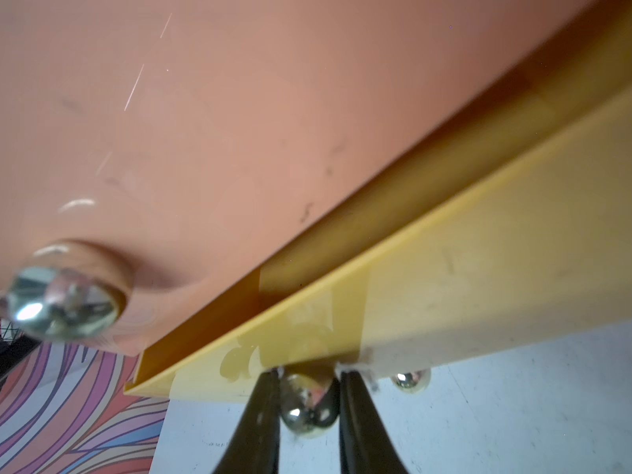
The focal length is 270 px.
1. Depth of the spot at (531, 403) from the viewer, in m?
0.152 meters.
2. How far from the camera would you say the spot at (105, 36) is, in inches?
1.3 inches.
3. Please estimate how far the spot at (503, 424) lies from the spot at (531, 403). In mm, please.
20 millimeters.
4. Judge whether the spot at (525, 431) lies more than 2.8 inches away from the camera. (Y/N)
Y.
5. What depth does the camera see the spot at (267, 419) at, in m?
0.068 meters.
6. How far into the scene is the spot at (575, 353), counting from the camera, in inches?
5.7 inches.
